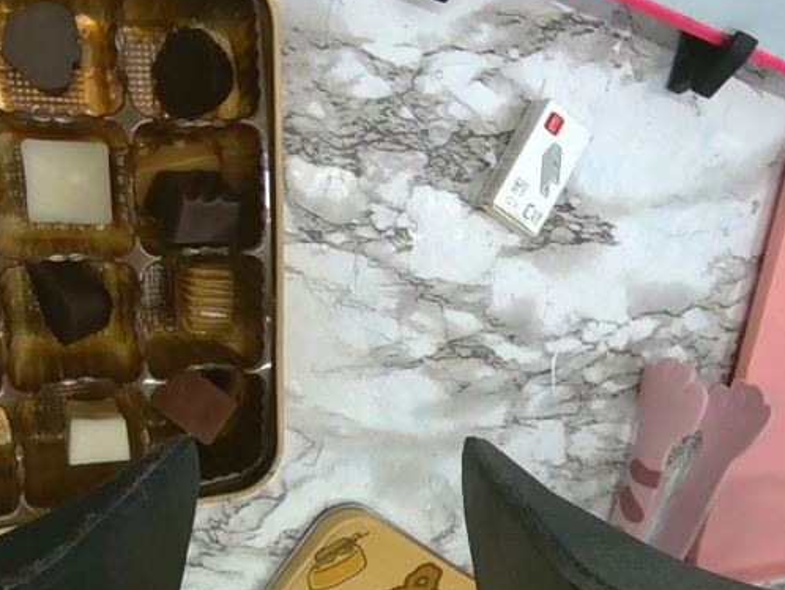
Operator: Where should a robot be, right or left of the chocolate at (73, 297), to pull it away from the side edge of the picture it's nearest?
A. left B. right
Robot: B.
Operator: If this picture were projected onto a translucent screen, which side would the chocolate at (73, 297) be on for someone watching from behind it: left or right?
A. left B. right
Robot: B.
